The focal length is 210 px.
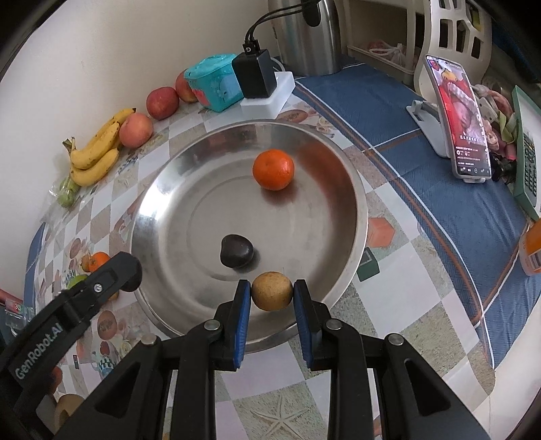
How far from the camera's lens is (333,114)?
239mm

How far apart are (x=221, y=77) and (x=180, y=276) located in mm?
284

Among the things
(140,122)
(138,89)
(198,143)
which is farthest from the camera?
(138,89)

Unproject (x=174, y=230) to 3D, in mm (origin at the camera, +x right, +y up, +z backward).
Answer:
(-106, 3, -215)

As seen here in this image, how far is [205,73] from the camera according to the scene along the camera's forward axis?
22.7 cm

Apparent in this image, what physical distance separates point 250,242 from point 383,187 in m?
0.140

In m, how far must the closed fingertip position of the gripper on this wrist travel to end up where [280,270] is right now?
0.044

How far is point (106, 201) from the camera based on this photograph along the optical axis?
28.1 centimetres

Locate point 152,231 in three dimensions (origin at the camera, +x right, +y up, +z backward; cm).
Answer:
(-13.2, 0.2, -20.8)

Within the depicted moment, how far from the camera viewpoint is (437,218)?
0.154 meters

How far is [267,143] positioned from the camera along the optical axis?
0.219 m

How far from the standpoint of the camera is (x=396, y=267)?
0.149 meters

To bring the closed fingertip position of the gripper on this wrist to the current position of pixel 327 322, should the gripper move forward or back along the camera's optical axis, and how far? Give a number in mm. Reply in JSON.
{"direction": "back", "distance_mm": 51}

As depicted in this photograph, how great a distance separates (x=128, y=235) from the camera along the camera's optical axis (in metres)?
0.189

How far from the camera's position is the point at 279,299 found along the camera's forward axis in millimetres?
114

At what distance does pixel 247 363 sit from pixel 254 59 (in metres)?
0.315

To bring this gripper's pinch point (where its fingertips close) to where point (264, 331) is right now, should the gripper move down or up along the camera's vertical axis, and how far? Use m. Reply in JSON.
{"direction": "down", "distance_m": 0.033}

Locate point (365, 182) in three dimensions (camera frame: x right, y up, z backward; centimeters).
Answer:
(9.6, 5.0, -18.6)

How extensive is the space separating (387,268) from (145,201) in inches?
10.08

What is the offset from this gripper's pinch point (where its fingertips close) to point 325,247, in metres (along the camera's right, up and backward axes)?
(0.046, 0.025, -0.041)

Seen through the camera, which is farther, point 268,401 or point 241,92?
point 241,92

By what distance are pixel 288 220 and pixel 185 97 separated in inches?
13.69

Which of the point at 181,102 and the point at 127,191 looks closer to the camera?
the point at 127,191

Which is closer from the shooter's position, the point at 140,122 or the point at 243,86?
the point at 243,86

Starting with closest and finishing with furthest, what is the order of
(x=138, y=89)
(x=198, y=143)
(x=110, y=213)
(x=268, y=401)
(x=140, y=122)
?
(x=268, y=401) < (x=198, y=143) < (x=110, y=213) < (x=140, y=122) < (x=138, y=89)

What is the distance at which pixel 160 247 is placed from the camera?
8.11 inches

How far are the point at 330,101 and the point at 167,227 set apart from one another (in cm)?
28.2
